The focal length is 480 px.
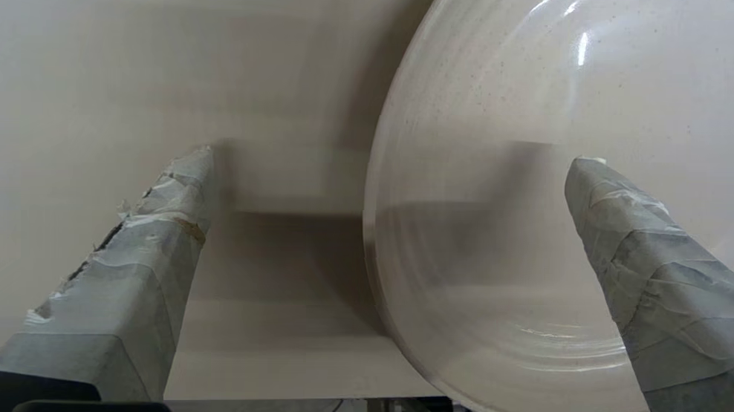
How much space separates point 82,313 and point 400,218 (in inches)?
4.03

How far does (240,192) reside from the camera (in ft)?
0.503

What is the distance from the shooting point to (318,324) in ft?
0.607

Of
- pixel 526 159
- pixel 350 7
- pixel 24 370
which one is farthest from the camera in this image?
pixel 526 159

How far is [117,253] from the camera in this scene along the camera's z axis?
0.091 m

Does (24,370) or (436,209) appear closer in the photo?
(24,370)

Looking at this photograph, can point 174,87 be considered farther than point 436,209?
No

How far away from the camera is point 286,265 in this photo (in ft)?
0.557

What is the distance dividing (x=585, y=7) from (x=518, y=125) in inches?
1.54

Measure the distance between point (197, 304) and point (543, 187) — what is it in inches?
5.04

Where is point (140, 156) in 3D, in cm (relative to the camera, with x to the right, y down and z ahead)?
(-6.7, -1.5, 14.1)

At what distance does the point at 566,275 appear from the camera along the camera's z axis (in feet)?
0.609

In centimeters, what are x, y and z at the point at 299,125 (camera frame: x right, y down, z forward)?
(-2.0, -2.4, 14.6)

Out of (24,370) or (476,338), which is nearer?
(24,370)

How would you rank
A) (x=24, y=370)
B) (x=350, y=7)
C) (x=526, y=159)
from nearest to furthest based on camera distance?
(x=24, y=370)
(x=350, y=7)
(x=526, y=159)

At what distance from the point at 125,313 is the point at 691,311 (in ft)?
0.307

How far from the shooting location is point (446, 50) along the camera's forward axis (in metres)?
0.140

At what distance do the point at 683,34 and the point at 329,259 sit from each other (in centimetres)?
13.6

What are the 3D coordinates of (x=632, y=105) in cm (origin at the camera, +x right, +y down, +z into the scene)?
(8.8, -3.3, 16.2)

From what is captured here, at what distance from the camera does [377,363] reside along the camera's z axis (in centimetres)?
20.0

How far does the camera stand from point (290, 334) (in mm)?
185

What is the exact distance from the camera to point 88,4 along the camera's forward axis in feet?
0.394

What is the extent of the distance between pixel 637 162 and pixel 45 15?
0.188 meters
